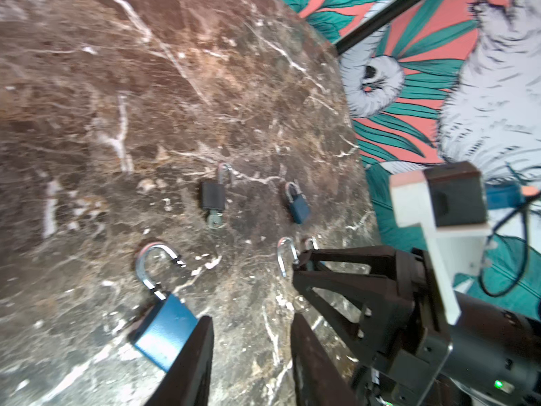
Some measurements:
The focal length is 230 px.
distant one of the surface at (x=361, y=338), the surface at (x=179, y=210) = The surface at (x=179, y=210)
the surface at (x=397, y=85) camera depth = 67.1 cm
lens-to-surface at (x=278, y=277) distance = 32.1 cm
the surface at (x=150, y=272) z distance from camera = 19.5 cm
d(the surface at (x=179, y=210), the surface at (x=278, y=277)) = 16.7 cm
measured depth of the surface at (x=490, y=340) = 16.4 cm
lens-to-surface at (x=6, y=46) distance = 14.3 cm
